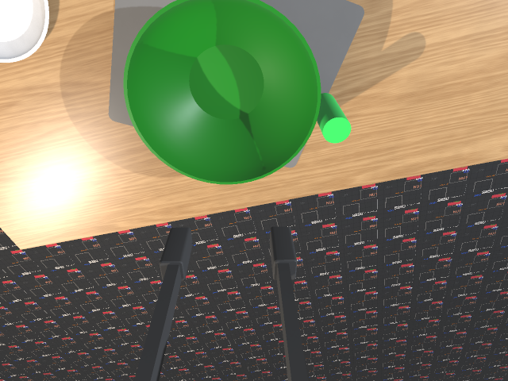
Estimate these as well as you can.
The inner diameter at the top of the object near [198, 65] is 8.9 inches.
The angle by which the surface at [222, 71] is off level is 0 degrees.
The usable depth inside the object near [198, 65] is 3.0 inches.
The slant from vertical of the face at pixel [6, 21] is 90 degrees.
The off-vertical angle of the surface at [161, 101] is 44 degrees.
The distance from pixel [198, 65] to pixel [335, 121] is 7.7 inches.
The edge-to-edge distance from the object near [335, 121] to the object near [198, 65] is 0.3 inches.
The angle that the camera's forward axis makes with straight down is 36 degrees.
